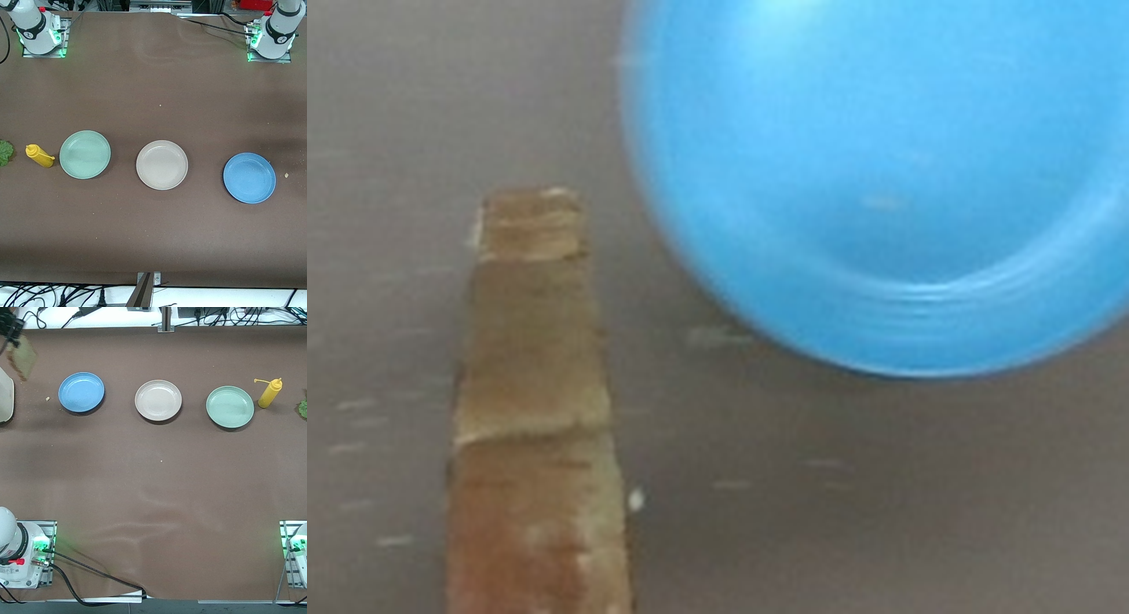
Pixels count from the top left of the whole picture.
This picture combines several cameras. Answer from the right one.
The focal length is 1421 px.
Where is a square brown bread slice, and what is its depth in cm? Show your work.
Position in the image: (539, 568)
Edges: (447, 561), (629, 561)
Apparent size = 629 - 447 = 182 px
Actual size ≈ 1.8 cm
Depth = focal length · actual size / apparent size = 1421 · 1.8 / 182 = 14.1 cm
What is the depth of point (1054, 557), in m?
0.522
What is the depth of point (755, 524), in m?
0.522
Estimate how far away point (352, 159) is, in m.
0.494
